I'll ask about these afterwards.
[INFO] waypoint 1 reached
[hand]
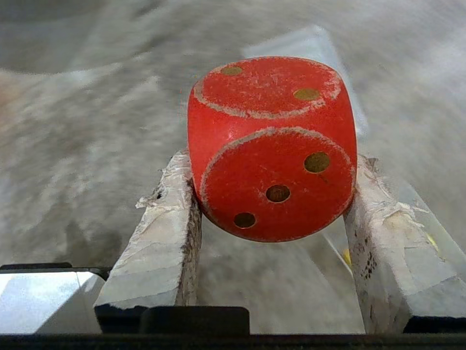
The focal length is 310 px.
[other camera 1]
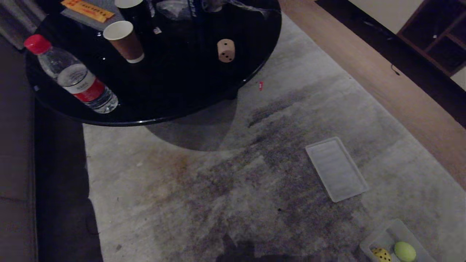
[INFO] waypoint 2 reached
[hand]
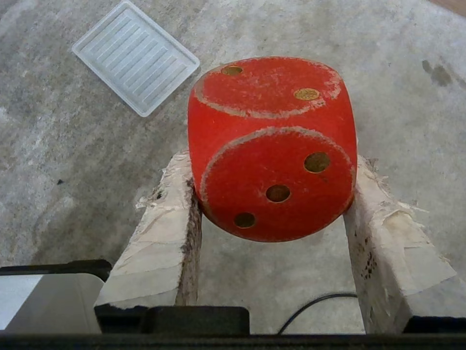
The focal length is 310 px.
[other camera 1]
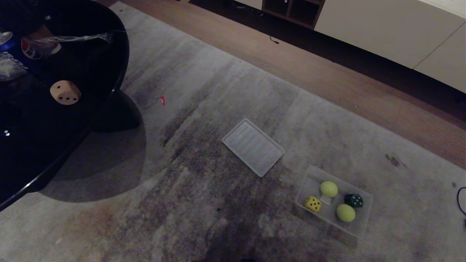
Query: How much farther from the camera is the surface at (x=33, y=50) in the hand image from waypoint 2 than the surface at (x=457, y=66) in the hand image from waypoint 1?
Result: 128 mm.
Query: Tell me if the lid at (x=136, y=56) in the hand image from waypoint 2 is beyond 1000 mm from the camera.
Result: No.
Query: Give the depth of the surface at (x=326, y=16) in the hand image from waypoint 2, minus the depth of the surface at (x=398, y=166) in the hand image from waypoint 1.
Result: 94 mm.
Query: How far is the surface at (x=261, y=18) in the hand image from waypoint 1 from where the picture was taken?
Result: 723 mm.
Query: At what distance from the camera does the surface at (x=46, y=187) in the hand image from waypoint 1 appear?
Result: 696 mm.
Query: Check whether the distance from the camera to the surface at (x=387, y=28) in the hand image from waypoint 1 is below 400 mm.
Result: No.
